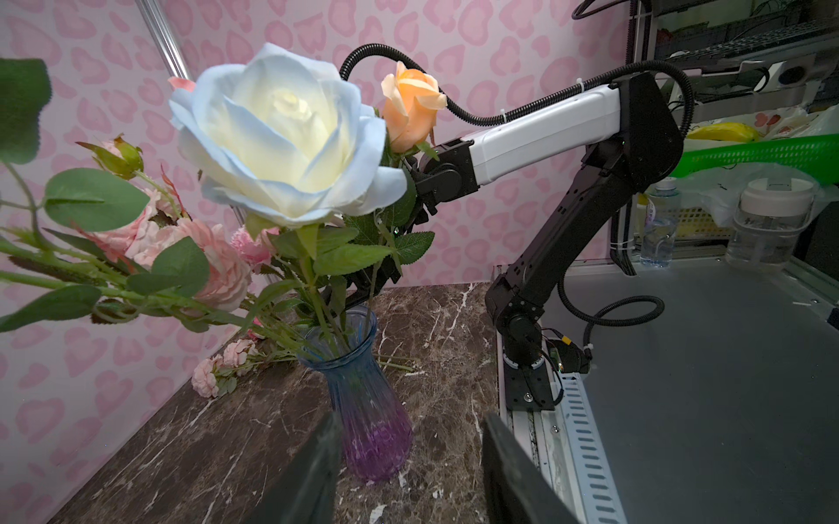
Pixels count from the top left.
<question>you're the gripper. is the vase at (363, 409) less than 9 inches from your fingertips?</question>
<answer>no</answer>
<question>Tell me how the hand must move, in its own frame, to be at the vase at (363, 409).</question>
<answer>left 2.3 inches, down 9.2 inches, forward 7.4 inches</answer>
